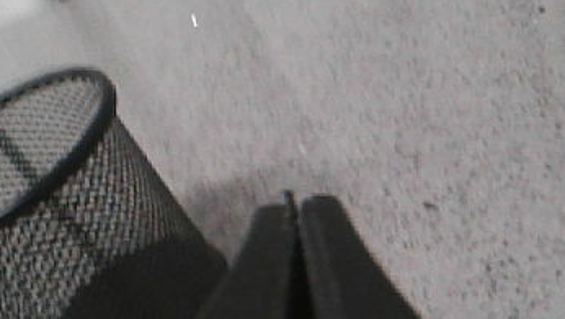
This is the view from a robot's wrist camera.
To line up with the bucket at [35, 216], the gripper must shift left.
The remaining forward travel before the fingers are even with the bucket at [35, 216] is 11cm.
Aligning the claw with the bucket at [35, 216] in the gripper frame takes 8cm to the left and 6cm down.
